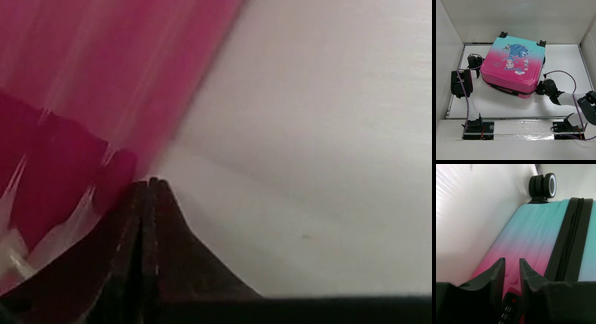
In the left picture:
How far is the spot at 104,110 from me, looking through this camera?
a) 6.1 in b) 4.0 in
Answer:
a)
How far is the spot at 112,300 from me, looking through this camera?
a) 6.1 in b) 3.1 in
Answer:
b)
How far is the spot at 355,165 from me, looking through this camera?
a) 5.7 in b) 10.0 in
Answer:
a)
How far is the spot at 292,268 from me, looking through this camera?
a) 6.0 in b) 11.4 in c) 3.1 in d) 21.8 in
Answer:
a)
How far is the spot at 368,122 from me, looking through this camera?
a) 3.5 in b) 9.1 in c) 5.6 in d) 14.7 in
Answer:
c)
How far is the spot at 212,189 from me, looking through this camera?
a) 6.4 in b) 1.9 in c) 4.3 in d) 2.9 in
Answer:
a)
